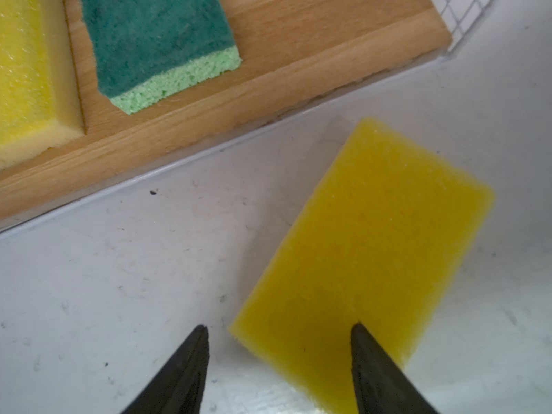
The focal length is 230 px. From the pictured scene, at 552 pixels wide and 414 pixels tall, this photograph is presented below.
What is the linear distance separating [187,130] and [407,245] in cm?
12.2

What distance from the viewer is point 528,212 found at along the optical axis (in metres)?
0.115

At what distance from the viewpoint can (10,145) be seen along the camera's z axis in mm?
123

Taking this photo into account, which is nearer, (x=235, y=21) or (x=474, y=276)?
(x=474, y=276)

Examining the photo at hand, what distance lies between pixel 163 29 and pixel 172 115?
38 millimetres

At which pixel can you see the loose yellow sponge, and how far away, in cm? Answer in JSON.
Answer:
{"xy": [362, 243], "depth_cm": 10.2}

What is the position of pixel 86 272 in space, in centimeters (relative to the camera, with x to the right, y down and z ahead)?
(-11.0, 3.5, 13.7)

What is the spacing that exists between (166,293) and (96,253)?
4.9 cm

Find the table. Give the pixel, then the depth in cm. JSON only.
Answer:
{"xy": [93, 304], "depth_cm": 13.4}

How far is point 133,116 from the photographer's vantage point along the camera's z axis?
0.133 metres

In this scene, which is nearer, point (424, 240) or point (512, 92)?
point (424, 240)

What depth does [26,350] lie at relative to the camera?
134 millimetres

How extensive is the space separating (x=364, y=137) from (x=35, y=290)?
0.201m

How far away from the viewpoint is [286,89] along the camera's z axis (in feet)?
0.407

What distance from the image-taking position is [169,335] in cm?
12.6

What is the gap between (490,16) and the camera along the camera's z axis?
0.434 feet

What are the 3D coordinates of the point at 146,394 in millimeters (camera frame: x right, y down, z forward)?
(-35, 47, 63)

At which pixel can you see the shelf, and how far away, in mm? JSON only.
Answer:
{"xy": [291, 71], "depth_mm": 125}

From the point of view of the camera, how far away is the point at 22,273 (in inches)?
5.59
